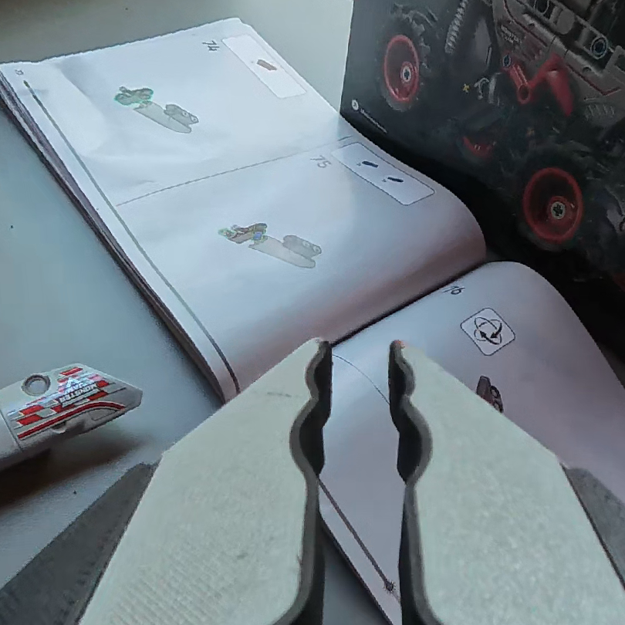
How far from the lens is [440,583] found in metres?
0.071

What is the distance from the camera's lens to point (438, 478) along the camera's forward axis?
90mm

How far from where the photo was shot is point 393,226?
0.829 feet

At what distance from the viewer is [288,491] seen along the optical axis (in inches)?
3.49

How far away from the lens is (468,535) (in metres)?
0.078

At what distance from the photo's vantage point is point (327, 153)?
29.3cm
